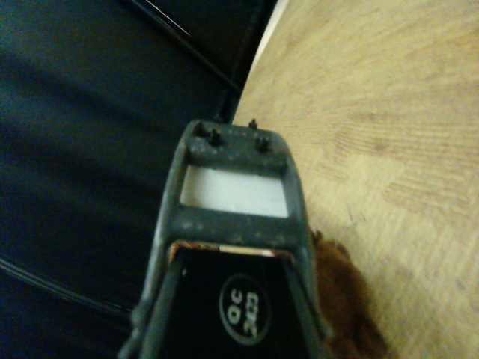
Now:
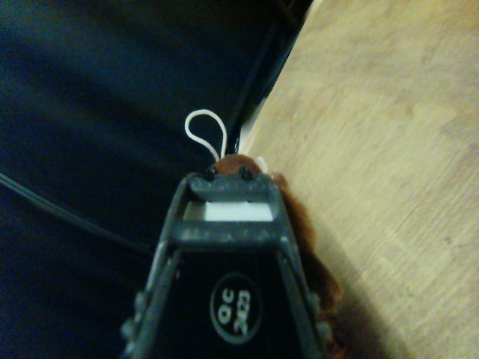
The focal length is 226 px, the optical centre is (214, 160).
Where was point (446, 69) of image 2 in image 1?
[287, 118]
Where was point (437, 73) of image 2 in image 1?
[284, 122]
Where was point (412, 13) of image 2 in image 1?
[281, 82]
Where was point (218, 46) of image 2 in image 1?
[176, 112]
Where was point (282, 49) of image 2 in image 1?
[230, 112]
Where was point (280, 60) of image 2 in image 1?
[229, 120]
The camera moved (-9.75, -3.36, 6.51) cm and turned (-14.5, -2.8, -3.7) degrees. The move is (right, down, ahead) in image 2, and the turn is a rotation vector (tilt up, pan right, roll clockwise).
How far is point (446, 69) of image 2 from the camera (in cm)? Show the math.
Same point in image 1: (287, 118)
Lens distortion: too large to triangulate
Depth ≈ 18.7 cm
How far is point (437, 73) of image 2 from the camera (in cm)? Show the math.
Same point in image 1: (284, 122)
Lens distortion: too large to triangulate
Depth ≈ 19.5 cm
